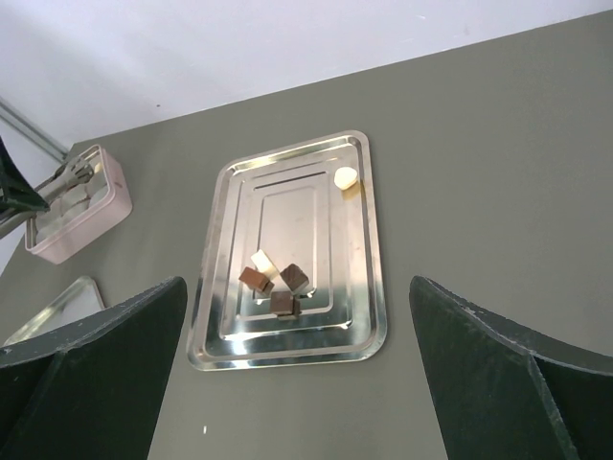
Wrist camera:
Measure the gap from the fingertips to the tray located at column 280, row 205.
42.4 centimetres
